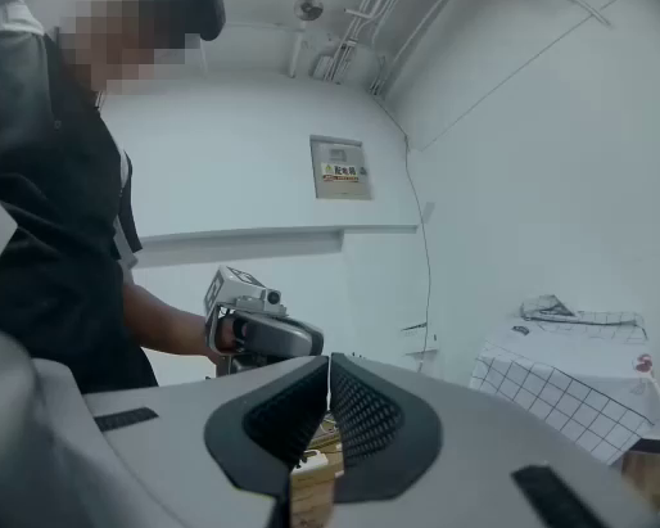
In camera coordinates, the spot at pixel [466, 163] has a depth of 3.8 feet.
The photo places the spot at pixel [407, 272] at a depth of 5.0 feet.
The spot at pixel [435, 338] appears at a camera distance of 4.7 feet.
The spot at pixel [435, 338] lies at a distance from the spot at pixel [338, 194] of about 4.7 feet.
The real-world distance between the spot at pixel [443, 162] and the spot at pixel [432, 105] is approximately 1.8 feet.
